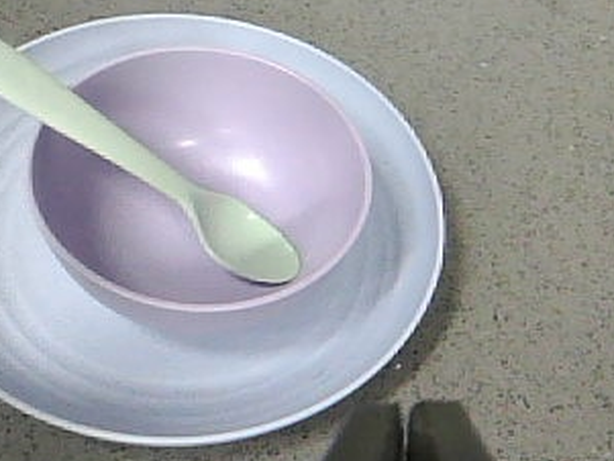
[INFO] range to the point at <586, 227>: 476 millimetres
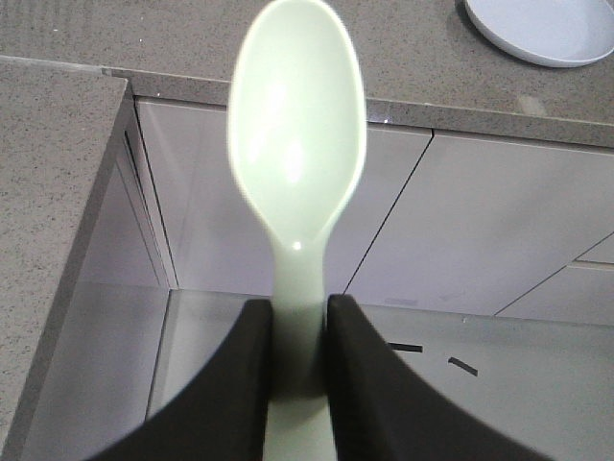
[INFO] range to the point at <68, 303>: 425 millimetres
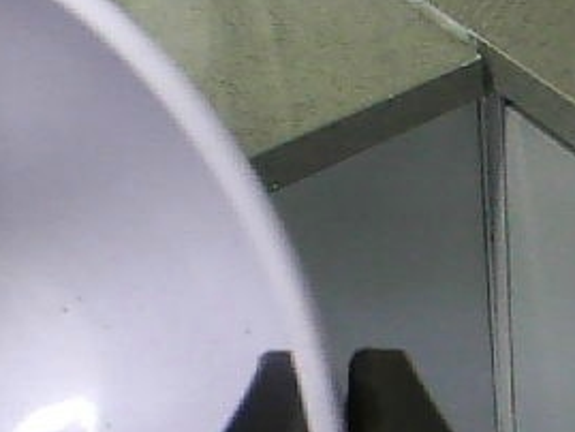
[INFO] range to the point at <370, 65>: 818 millimetres
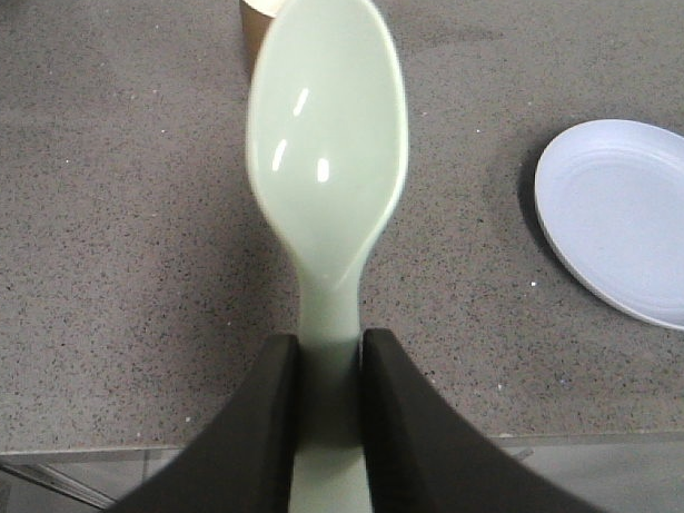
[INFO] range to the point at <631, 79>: 632 millimetres
